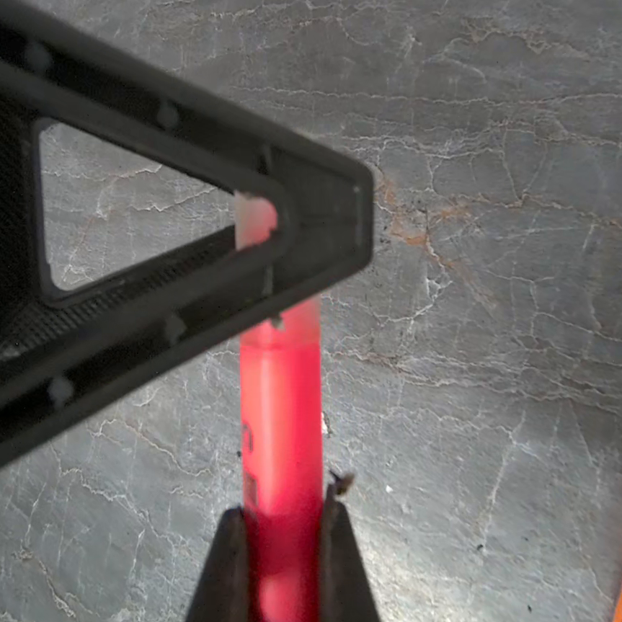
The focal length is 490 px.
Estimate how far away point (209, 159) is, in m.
0.066
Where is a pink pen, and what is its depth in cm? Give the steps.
Position in the image: (280, 353)
Endpoints: (244, 505), (322, 503)
Apparent size = √((322 - 244)² + (505 - 503)²) = 78 px
Physical size ≈ 1.4 cm
Depth = focal length · physical size / apparent size = 490 · 1.4 / 78 = 8.8 cm
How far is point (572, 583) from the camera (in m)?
0.162
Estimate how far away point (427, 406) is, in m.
0.190
